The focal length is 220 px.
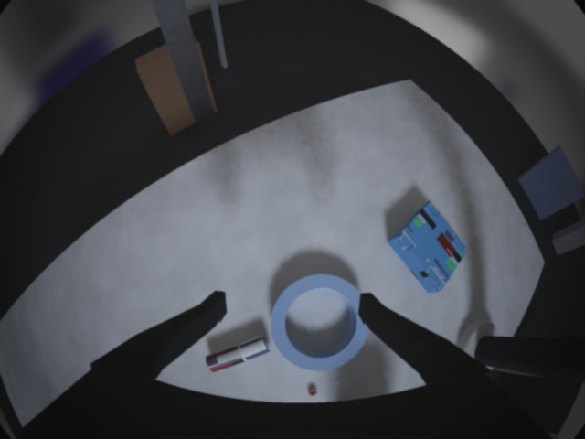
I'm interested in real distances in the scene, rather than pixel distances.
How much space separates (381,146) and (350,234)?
0.16 metres

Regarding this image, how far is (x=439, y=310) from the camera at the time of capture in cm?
23.8

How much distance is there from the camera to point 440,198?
297mm

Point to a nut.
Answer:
(313, 389)

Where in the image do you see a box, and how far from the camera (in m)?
[429,248], 0.237 m

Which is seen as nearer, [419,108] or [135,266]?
[135,266]

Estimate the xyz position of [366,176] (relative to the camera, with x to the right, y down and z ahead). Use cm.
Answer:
(10.5, -6.1, 30.2)

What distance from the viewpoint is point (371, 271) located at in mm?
255

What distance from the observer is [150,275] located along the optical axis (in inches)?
9.40

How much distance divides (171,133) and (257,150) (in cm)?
136.3

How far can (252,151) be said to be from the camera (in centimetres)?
30.8

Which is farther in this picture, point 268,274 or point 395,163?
point 395,163

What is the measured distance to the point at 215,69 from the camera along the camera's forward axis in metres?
1.63

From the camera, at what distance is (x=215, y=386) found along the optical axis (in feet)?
0.65

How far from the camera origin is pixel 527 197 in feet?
4.41

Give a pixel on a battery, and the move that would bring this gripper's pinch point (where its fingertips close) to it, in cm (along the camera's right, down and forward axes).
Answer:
[238, 354], offset (-5.7, 7.9, 4.6)

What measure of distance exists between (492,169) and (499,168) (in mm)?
1916

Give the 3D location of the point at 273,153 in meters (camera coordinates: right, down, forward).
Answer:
(-0.027, -0.095, 0.308)

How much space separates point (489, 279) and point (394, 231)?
0.20 metres

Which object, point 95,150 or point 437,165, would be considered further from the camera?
point 95,150
